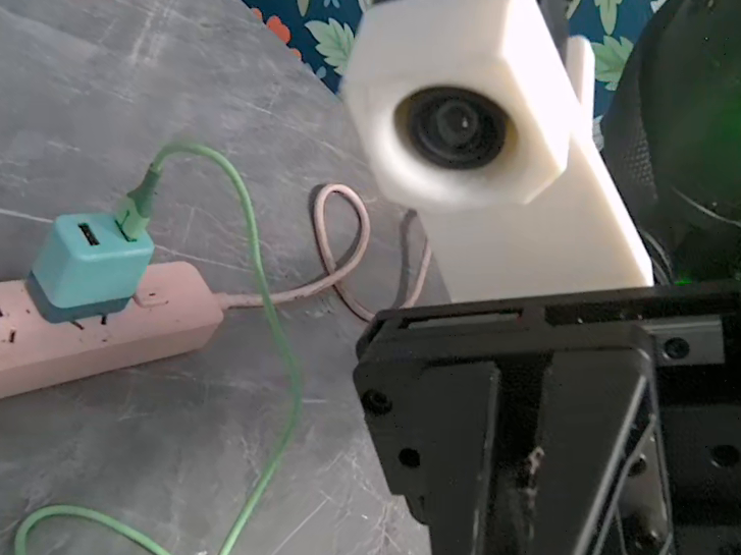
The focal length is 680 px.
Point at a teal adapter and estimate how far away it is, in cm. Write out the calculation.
Pixel: (88, 271)
Endpoints: (62, 322), (113, 218)
Span in the image = √((113 - 62)² + (322 - 218)²) = 116 px
Real span ≈ 5.2 cm
Distance = focal length × real span / span in the image = 680 × 5.2 / 116 = 30.5 cm
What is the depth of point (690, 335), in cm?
14.6
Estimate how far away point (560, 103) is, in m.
0.126
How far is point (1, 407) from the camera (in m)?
0.313
